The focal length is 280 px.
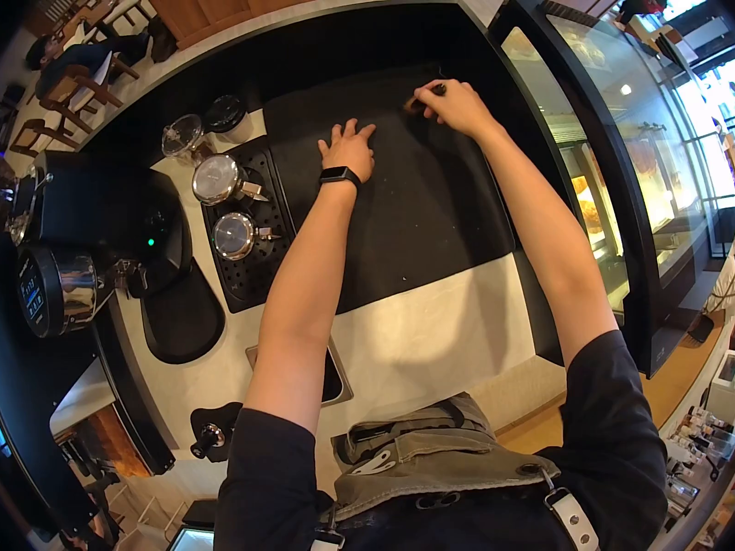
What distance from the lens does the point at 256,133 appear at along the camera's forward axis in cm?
49.3

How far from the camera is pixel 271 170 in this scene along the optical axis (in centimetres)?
49.5

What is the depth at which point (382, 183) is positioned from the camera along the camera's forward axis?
511 mm

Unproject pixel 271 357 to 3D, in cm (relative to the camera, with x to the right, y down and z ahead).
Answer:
(-9.6, 8.1, 26.3)

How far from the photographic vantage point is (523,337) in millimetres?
529

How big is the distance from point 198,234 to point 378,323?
399 mm

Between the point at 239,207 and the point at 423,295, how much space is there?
0.399 metres

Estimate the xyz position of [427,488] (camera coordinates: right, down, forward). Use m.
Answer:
(0.048, 0.173, 0.178)

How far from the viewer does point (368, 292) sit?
51.4cm

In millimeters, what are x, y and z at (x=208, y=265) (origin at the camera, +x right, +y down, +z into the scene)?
(-313, -20, 494)

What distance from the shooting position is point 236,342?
501mm

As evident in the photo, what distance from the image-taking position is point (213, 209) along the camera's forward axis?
0.505m

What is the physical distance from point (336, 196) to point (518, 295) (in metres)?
0.415

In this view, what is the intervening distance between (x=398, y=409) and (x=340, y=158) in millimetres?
475

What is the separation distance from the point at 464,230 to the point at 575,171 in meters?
0.316

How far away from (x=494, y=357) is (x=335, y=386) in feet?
1.077

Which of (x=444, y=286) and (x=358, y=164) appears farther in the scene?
(x=444, y=286)

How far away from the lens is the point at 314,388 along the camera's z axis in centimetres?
26.9

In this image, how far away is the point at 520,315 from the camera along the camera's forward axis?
1.733 feet
